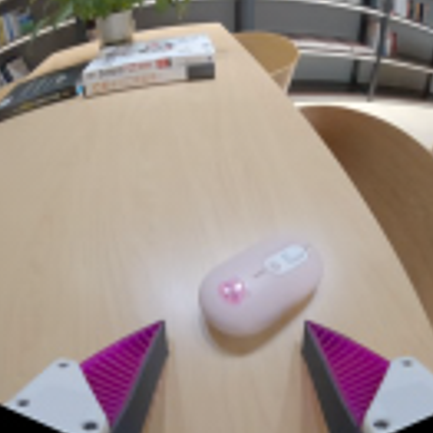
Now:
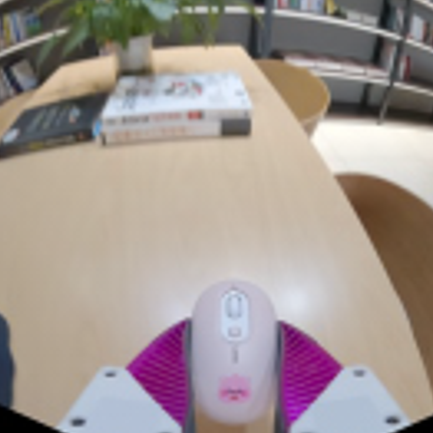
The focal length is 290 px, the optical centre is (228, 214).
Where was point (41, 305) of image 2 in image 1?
[13, 212]
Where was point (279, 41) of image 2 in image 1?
[262, 23]
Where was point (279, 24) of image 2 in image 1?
[261, 7]
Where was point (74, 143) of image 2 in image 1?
[59, 100]
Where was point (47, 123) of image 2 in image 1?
[37, 88]
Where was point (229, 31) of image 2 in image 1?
[212, 15]
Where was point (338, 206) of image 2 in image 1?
[294, 122]
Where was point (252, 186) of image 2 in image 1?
[212, 111]
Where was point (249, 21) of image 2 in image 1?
[233, 6]
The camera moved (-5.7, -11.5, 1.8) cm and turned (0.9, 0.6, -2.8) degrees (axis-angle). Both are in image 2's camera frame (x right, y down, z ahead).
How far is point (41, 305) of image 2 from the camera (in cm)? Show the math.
Same point in image 1: (13, 212)
Lens distortion: too large to triangulate
Estimated depth ≈ 26.6 cm
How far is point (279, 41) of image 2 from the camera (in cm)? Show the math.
Same point in image 1: (262, 23)
Lens distortion: too large to triangulate
Estimated depth ≈ 189.1 cm
